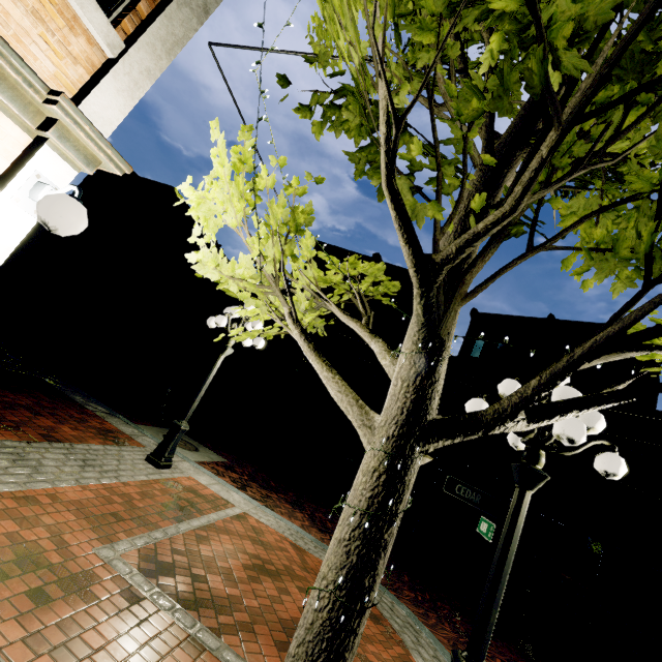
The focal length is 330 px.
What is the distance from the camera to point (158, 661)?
2557mm

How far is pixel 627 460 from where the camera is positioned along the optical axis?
16.2m

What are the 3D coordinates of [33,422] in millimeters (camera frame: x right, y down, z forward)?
(-5040, 1551, 5609)

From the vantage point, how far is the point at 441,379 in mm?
1978

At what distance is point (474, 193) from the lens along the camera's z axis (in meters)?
2.30

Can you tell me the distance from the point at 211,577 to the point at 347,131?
4674 mm

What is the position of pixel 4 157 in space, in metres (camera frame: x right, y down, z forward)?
(-2.54, -1.35, 2.58)

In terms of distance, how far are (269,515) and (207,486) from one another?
1.38 meters

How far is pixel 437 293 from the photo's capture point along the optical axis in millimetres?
1922

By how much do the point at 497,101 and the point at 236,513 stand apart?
6745 mm

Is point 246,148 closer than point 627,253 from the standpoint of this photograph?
No

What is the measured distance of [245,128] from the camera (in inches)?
104

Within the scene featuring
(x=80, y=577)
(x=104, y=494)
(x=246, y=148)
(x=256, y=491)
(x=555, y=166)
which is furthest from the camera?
(x=256, y=491)

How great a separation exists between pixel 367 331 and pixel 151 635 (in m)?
3.08

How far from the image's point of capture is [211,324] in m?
7.24

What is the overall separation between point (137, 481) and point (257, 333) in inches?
163

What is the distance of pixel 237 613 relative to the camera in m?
3.47

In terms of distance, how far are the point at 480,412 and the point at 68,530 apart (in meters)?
4.27

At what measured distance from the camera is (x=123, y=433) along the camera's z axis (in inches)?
287

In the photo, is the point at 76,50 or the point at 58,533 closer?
the point at 76,50

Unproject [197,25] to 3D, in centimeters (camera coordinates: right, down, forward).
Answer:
(-137, -312, 338)

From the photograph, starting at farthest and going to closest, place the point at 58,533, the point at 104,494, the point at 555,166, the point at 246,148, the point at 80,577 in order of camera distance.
the point at 104,494
the point at 58,533
the point at 80,577
the point at 246,148
the point at 555,166

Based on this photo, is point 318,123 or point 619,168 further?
point 619,168
